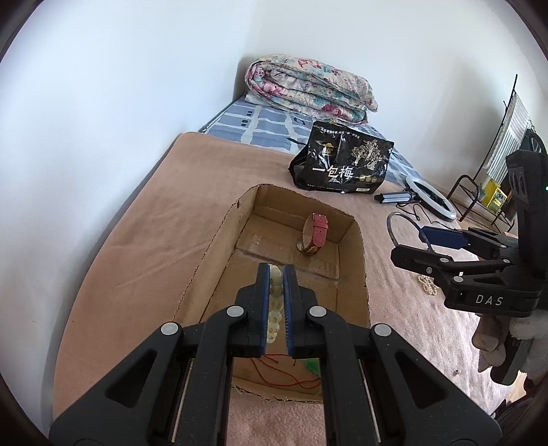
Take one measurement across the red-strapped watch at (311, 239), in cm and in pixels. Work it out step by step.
Physical span ≈ 5.8 cm
Edge pixels: (307, 253), (321, 215)
Apparent span = sqrt((321 - 307)^2 + (253 - 215)^2) = 40 px
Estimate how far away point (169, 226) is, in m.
0.29
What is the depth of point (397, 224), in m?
0.45
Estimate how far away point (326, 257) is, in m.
0.31
